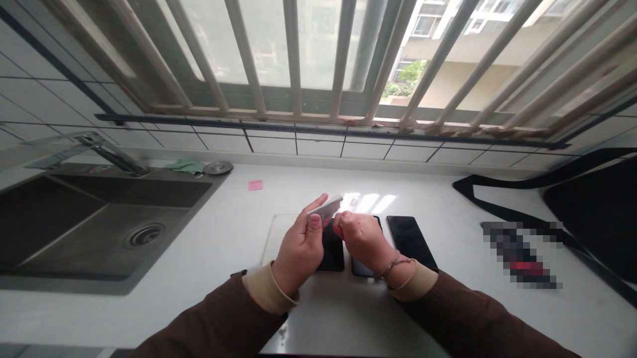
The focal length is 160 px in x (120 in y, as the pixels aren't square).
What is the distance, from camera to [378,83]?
375mm

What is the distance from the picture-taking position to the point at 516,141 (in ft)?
1.558

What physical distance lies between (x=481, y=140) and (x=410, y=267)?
0.537 meters

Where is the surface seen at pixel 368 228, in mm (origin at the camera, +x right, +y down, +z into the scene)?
(70, 103, 251)

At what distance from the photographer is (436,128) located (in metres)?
0.443

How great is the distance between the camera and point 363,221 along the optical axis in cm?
25.9

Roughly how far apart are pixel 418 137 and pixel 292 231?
48.9 cm

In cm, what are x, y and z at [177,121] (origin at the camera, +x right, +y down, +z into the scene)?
(-41.8, -22.4, 45.9)

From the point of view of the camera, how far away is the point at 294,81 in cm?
37.7

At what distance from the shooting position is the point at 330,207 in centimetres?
28.3

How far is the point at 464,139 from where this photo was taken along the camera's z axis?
478mm

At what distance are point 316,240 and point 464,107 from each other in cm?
98.7

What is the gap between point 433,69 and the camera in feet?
1.148

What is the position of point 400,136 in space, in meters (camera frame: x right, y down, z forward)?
(0.229, -0.173, 0.474)

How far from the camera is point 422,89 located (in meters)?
0.378
